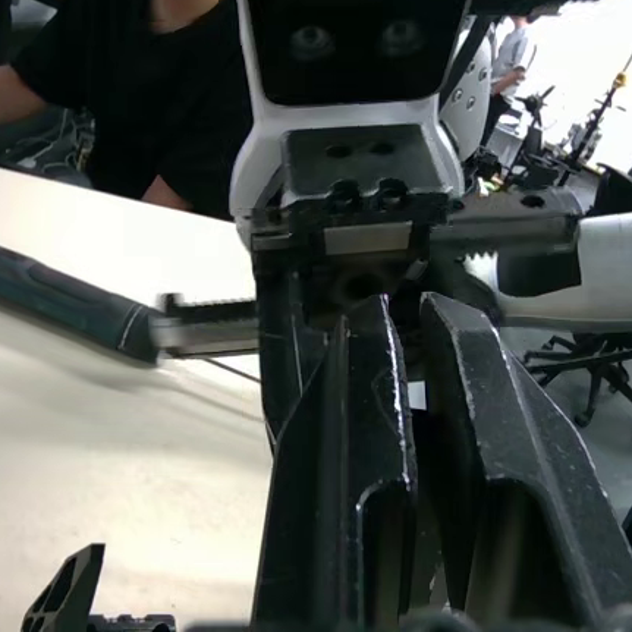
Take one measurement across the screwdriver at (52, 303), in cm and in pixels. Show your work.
Physical span: about 3.5 cm
Opposite edges: (46, 320), (64, 275)
Apparent span = sqrt((64 - 46)^2 + (320 - 275)^2) = 48 px
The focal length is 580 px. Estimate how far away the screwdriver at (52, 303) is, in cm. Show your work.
Distance from the camera = focal length * physical span / apparent span = 580 * 3.5 / 48 = 42.3 cm
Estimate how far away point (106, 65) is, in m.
0.891
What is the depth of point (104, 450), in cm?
34.8
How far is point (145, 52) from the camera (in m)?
0.876
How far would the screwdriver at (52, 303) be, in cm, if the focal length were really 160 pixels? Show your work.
Distance from the camera = focal length * physical span / apparent span = 160 * 3.5 / 48 = 11.7 cm
